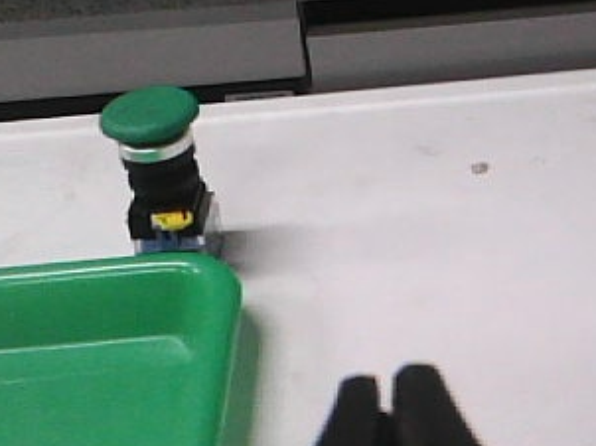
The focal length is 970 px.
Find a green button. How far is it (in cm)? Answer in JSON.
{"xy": [156, 113], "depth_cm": 37.6}
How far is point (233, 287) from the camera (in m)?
0.365
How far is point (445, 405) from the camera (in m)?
0.103
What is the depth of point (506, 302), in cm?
38.2
